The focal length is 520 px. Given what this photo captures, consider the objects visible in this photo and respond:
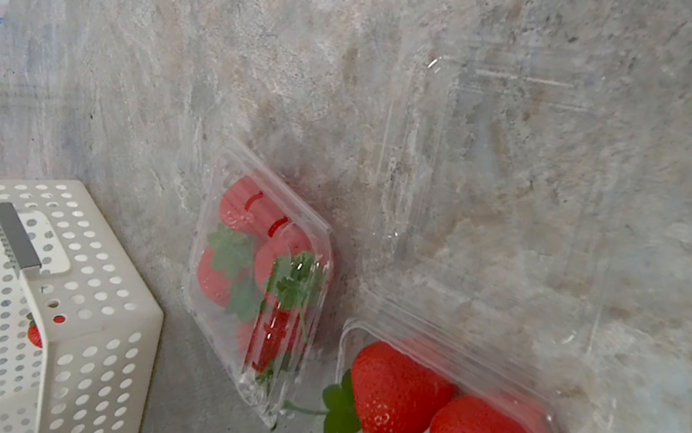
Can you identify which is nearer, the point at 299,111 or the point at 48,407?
the point at 299,111

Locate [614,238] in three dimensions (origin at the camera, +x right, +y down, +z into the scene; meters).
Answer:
(0.092, 0.007, 0.169)

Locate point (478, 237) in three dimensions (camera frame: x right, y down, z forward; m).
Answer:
(0.055, 0.008, 0.210)

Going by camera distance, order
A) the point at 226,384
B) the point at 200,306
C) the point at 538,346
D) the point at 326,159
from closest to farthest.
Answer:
the point at 538,346 → the point at 326,159 → the point at 200,306 → the point at 226,384

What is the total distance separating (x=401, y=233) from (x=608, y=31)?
0.388 feet

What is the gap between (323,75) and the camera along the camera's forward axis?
27.1cm

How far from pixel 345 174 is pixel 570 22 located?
128 mm

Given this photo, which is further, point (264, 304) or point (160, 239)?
point (160, 239)

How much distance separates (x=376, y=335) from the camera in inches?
10.18

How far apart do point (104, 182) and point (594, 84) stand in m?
0.448

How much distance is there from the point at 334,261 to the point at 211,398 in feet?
0.557

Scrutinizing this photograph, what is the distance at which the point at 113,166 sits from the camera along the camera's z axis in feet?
1.583

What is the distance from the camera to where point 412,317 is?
0.240 m

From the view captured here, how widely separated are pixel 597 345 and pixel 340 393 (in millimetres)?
119

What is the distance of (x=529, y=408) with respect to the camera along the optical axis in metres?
0.192

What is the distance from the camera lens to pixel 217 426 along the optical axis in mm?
384

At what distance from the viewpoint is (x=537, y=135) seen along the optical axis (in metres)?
0.187

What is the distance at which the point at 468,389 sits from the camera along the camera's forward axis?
220 millimetres

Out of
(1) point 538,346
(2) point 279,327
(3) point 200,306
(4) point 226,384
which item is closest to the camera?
(1) point 538,346

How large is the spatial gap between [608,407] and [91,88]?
1.603 ft

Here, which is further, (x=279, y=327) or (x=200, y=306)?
(x=200, y=306)

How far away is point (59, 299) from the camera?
0.396 meters

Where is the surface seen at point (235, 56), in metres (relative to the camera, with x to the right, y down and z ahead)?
(-0.066, -0.092, 0.329)
